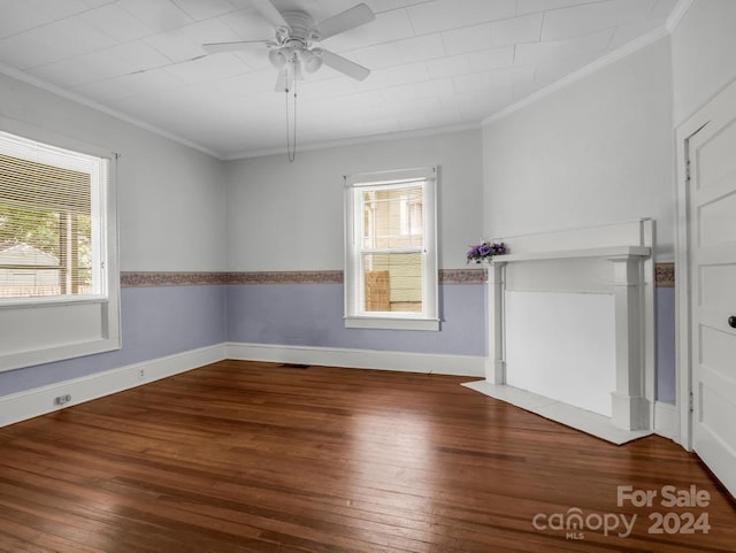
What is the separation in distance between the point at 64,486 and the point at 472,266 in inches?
153

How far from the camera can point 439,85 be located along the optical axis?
362cm

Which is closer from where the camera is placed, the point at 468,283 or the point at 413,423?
the point at 413,423

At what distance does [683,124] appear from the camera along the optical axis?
8.38 feet

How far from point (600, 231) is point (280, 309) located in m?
3.80

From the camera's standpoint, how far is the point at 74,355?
3.68 m

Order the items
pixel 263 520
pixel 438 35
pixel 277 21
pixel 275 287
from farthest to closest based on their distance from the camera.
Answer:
pixel 275 287 → pixel 438 35 → pixel 277 21 → pixel 263 520

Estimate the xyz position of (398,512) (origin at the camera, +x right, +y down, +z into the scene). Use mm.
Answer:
(147, 1134, 1977)

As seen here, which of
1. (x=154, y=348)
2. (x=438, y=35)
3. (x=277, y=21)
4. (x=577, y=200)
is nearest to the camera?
(x=277, y=21)

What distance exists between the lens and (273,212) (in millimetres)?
5418

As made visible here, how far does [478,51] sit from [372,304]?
2.99m

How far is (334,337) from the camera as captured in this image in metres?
5.19

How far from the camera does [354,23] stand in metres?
2.33

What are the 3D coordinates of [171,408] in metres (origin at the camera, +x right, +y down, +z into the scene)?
(-1.71, 1.15, 3.58)

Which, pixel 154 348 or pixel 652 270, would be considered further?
pixel 154 348

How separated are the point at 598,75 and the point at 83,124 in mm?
4479

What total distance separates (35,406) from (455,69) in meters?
4.40

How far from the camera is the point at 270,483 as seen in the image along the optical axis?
2.26 metres

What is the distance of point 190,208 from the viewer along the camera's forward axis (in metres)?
5.04

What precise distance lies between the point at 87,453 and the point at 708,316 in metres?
3.86

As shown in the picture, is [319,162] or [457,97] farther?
[319,162]

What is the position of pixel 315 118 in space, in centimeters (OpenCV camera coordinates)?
(-56, -168, 437)

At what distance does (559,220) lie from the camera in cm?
353
